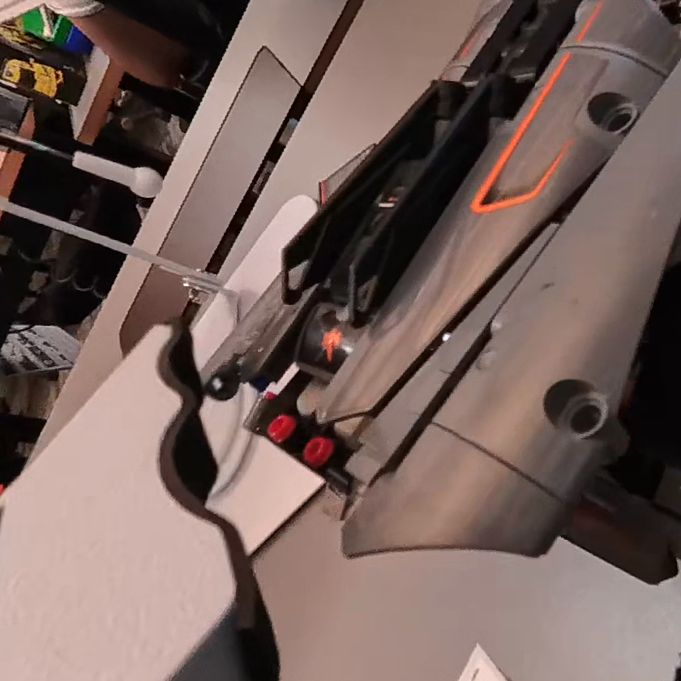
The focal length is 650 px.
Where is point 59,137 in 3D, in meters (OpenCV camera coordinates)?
(-0.573, -0.440, 1.677)

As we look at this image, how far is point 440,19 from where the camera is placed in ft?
1.011

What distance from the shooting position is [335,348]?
0.128 meters

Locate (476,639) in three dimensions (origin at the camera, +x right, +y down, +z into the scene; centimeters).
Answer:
(4.5, 9.6, 19.9)

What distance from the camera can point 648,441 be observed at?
0.122 m

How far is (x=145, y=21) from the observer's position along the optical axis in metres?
0.963

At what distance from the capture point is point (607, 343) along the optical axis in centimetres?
9.3

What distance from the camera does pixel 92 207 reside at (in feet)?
6.371

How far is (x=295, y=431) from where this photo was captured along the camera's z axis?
127mm

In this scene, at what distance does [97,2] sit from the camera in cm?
95.2

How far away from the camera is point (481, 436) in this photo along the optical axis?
94 mm
